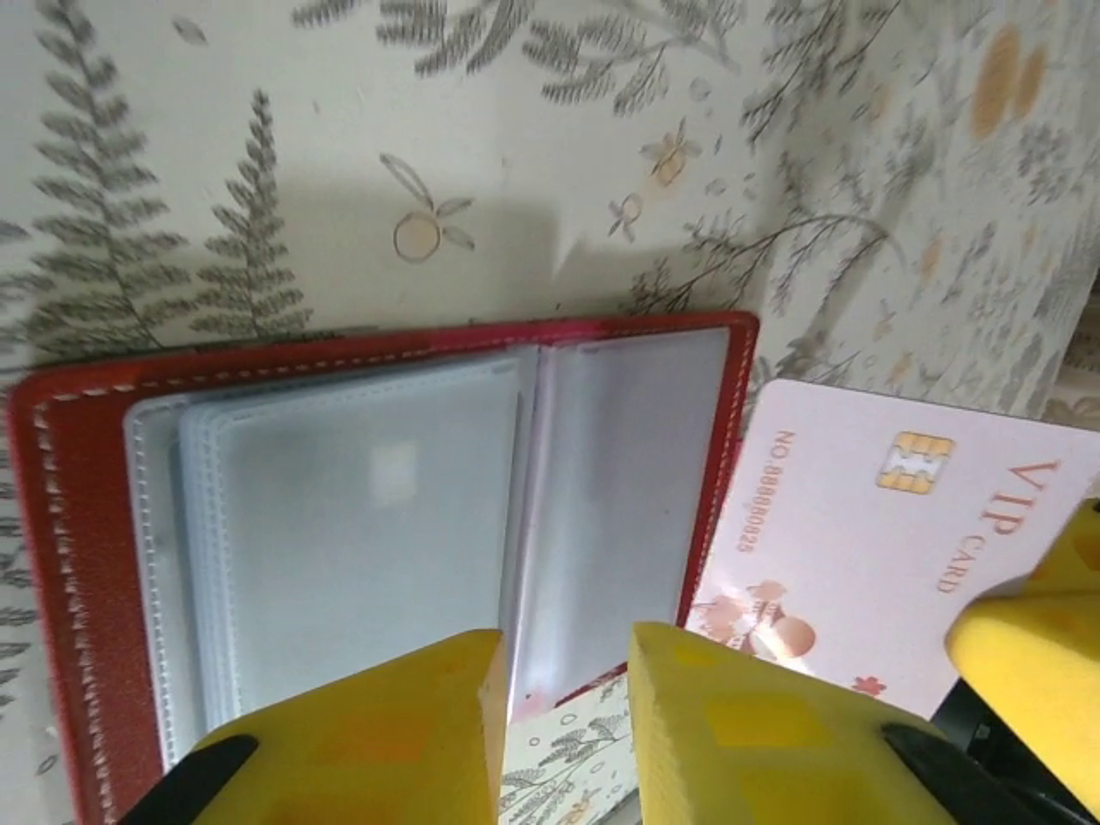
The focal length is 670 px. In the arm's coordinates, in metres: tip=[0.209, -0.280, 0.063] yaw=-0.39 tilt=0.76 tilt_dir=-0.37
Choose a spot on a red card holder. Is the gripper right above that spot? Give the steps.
Red card holder: pixel (66, 413)
Spot straight below the gripper: (424, 548)
Error right in the picture ~ -0.042 m
Error up in the picture ~ 0.038 m
Picture right, in the arm's axes = (cos(yaw), sin(yaw)) = (cos(-0.39), sin(-0.39)) = (0.925, -0.380)
Picture up, in the arm's axes = (-sin(yaw), cos(yaw)) = (0.380, 0.925)
Move = error right * picture right + error up * picture up = -0.042 * (0.925, -0.380) + 0.038 * (0.380, 0.925) = (-0.024, 0.051) m
New position = tip + move = (0.209, -0.280) + (-0.024, 0.051) = (0.185, -0.229) m
Length of the move = sqrt((-0.024)**2 + 0.051**2) = 0.056 m
Lined up (within 0.02 m)? 0.056 >= 0.02, so no
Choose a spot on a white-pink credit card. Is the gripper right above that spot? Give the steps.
White-pink credit card: pixel (877, 511)
Spot straight below the gripper: (424, 548)
Error right in the picture ~ 0.057 m
Error up in the picture ~ 0.006 m
Picture right, in the arm's axes = (cos(yaw), sin(yaw)) = (cos(-0.39), sin(-0.39)) = (0.925, -0.380)
Picture up, in the arm's axes = (-sin(yaw), cos(yaw)) = (0.380, 0.925)
Move = error right * picture right + error up * picture up = 0.057 * (0.925, -0.380) + 0.006 * (0.380, 0.925) = (0.055, -0.016) m
New position = tip + move = (0.209, -0.280) + (0.055, -0.016) = (0.264, -0.296) m
Length of the move = sqrt(0.055**2 + (-0.016)**2) = 0.057 m
Lined up (within 0.02 m)? 0.057 >= 0.02, so no
